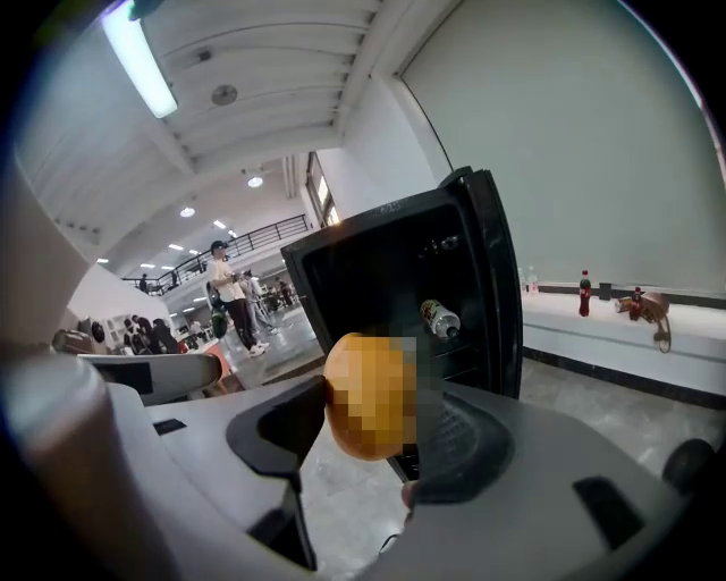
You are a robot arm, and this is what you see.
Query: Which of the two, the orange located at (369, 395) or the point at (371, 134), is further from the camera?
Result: The point at (371, 134)
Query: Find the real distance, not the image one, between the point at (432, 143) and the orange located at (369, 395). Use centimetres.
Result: Roughly 178.4 centimeters
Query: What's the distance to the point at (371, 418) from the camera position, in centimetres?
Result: Roughly 8.8 centimeters
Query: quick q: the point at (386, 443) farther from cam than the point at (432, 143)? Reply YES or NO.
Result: NO
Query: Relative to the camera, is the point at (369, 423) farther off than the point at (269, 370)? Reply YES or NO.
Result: NO
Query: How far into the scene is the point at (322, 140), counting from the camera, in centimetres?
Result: Roughly 199.2 centimeters
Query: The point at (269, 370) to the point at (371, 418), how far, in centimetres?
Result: Roughly 263.3 centimeters
